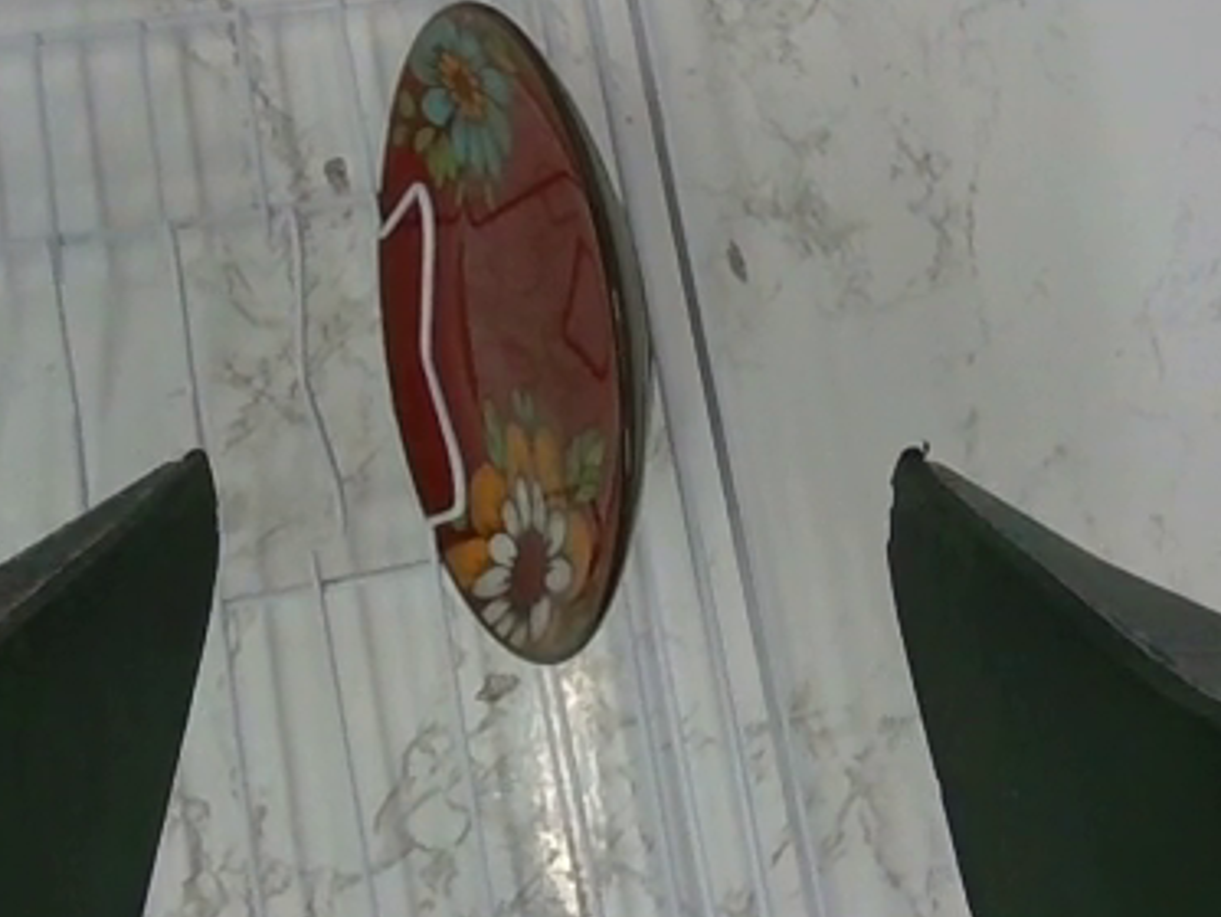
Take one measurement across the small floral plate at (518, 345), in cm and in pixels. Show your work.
Real size: about 15.2 cm
Edges: (480, 5), (553, 663)
Size in the image = sqrt((553 - 480)^2 + (663 - 5)^2) = 662 px
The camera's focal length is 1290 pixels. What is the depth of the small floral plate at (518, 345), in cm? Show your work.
Distance from the camera = focal length * real size / size in the image = 1290 * 15.2 / 662 = 29.6 cm
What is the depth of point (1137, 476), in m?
0.418
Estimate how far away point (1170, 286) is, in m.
0.431
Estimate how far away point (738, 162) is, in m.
0.418
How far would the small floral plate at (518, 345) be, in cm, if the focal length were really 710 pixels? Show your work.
Distance from the camera = focal length * real size / size in the image = 710 * 15.2 / 662 = 16.3 cm
